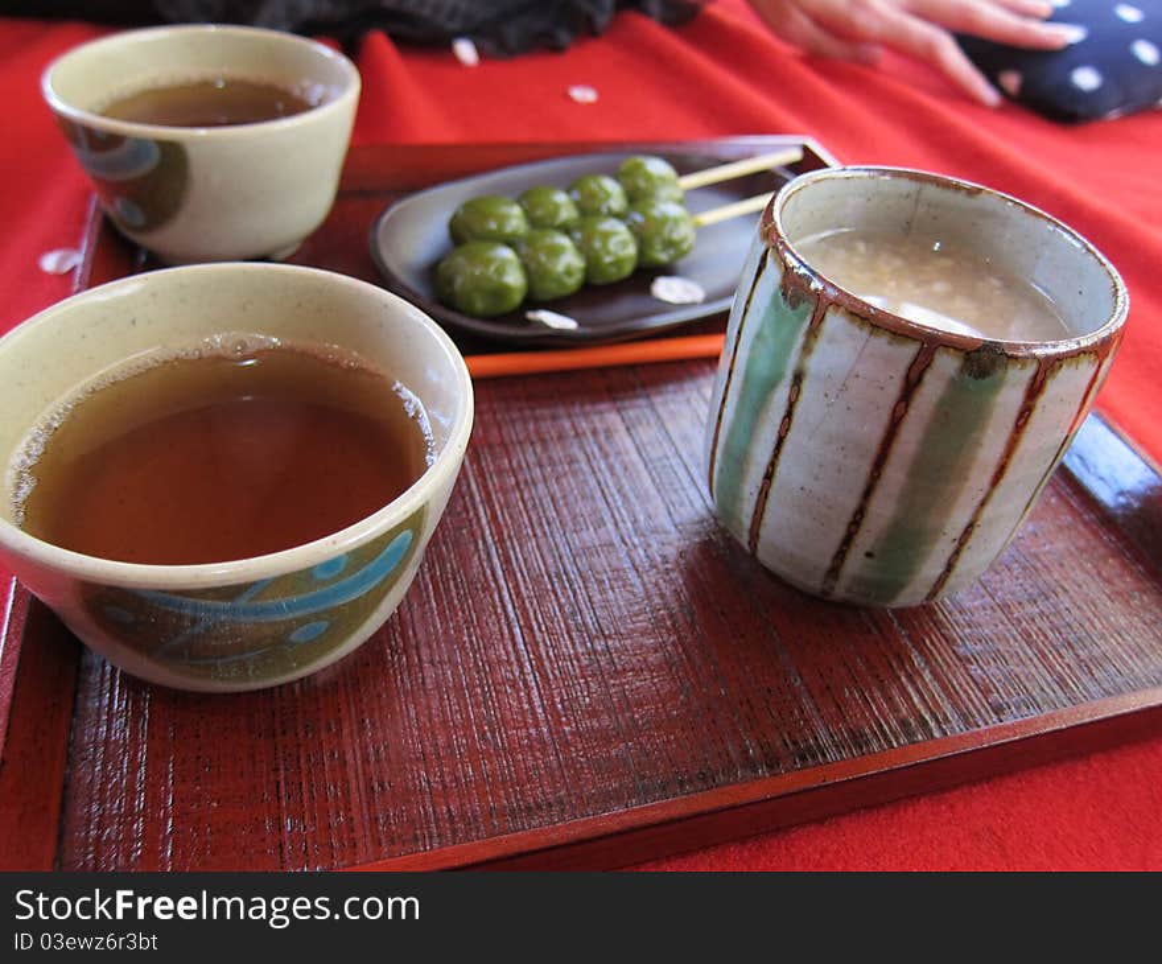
Input: Tell me the distance from the viewpoint to the green dango ball @ column 481, row 279. In cm, please. Tell me briefly.
Output: Its depth is about 51.4 centimetres.
Input: Tell me the distance from the viewpoint to the black ceramic plate. In cm, please. Tell me briefly.
Output: Its depth is about 54.1 centimetres.
Input: Tell me the distance from the viewpoint to the wooden skewer @ column 740, row 168. In cm, please. Tell me briefly.
Output: Its depth is about 59.8 centimetres.
Input: Tell me the distance from the viewpoint to the skewer of green dango @ column 592, row 237. In cm, please. Tell me briefly.
Output: Its depth is about 54.4 centimetres.
